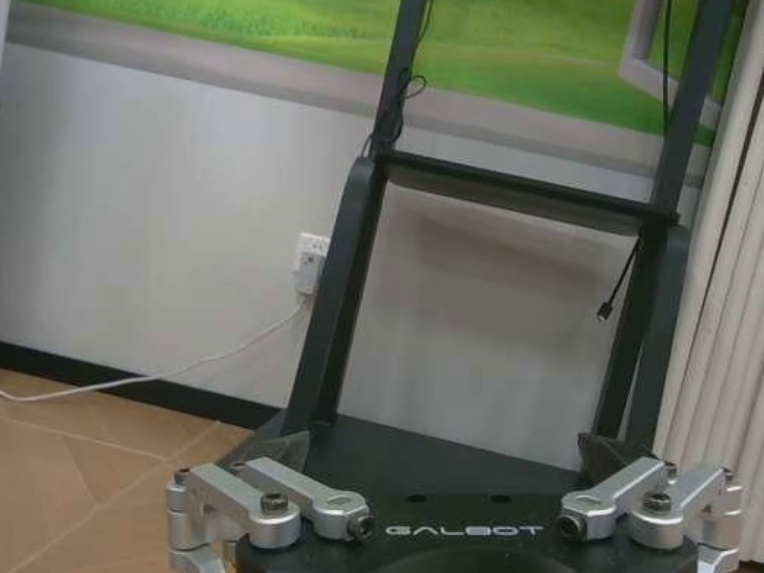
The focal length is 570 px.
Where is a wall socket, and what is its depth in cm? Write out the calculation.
Position in the image: (311, 246)
Opposite edges: (302, 294), (314, 235)
Size in the image = sqrt((314 - 302)^2 + (294 - 235)^2) = 60 px
Physical size ≈ 12.5 cm
Depth = focal length * physical size / size in the image = 570 * 12.5 / 60 = 118.8 cm
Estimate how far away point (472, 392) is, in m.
1.200
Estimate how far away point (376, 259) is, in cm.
118.5
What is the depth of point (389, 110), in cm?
102.7
